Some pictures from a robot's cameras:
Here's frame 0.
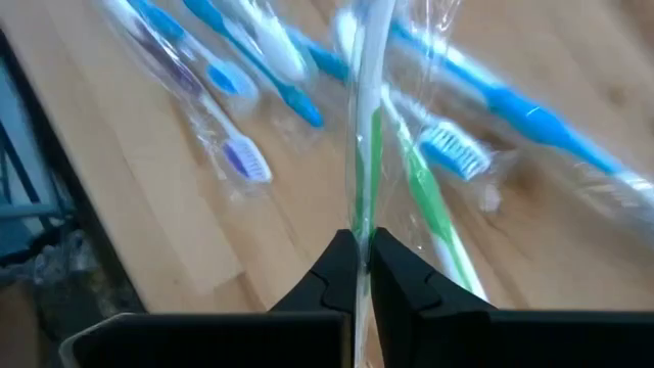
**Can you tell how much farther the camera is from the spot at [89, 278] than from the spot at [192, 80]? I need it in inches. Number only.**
2.2

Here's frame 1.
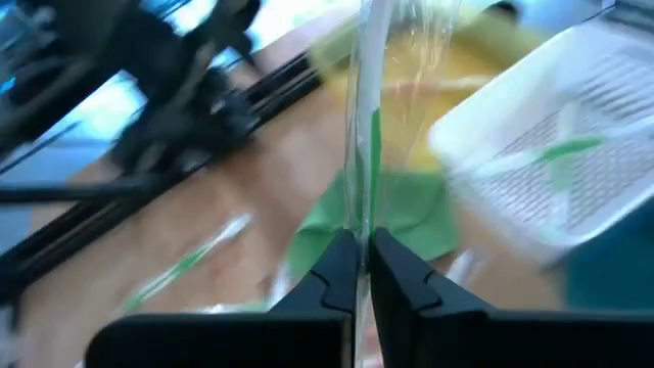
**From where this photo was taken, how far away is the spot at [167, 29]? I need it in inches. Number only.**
9.6

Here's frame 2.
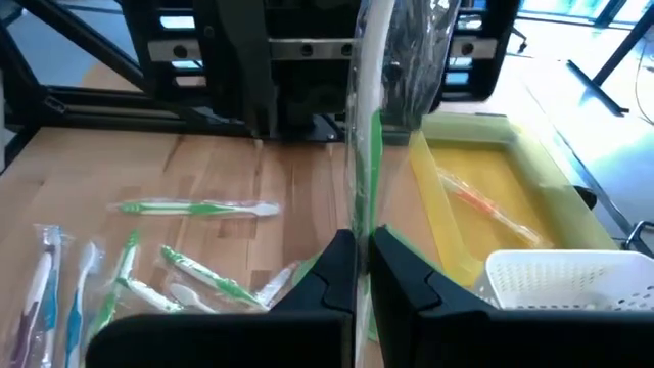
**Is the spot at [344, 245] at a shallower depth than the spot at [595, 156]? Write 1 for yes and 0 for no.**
1

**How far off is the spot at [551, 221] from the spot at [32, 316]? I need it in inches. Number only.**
23.0

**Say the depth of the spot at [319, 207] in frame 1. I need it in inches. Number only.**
14.7

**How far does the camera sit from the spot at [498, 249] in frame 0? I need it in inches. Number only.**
5.9

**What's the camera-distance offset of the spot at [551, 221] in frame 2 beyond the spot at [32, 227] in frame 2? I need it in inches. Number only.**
3.4

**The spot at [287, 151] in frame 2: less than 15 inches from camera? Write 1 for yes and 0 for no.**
0

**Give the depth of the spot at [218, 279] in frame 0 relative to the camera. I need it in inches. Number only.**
8.2

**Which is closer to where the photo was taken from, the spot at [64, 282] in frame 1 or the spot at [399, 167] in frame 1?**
spot at [399, 167] in frame 1

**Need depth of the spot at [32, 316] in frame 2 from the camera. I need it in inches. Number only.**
11.5

